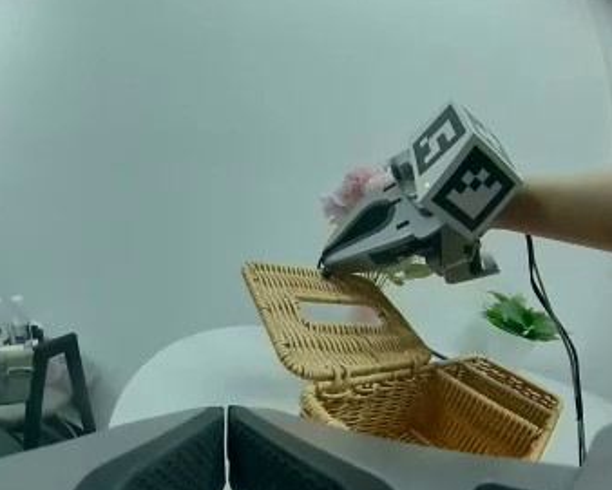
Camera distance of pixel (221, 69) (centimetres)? Roughly 68.6 cm.
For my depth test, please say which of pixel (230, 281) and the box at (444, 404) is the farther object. Pixel (230, 281) is farther.
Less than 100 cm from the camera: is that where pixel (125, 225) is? Yes.
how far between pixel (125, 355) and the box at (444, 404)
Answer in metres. Approximately 0.830 m.
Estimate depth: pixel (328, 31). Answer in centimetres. Its depth is about 69.1 cm.
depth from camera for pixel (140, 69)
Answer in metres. About 0.685 m from the camera.
